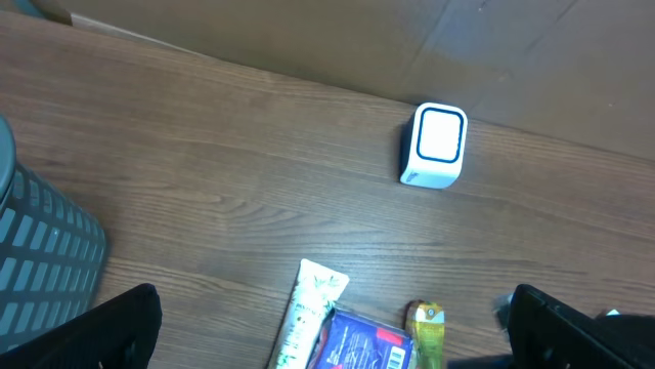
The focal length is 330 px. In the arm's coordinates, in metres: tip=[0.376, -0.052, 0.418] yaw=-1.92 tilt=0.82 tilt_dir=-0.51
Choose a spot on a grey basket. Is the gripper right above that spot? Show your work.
Grey basket: at (53, 242)
Going straight down, the gripper lands at: (278, 303)
Gap right in the picture ≈ -0.235 m
Gap up in the picture ≈ 0.055 m
Picture right, in the arm's axes = (cos(yaw), sin(yaw)) = (cos(-1.92), sin(-1.92)) = (-0.342, -0.940)
Picture up, in the arm's axes = (-sin(yaw), cos(yaw)) = (0.940, -0.342)
Move = gap right × picture right + gap up × picture up = -0.235 × (-0.342, -0.940) + 0.055 × (0.940, -0.342) = (0.132, 0.202) m
New position = tip + move = (0.376, -0.052) + (0.132, 0.202) = (0.508, 0.150) m
Length of the move = √(0.132² + 0.202²) = 0.241 m
Lined up (within 0.02 m)? 0.241 ≥ 0.02, so no
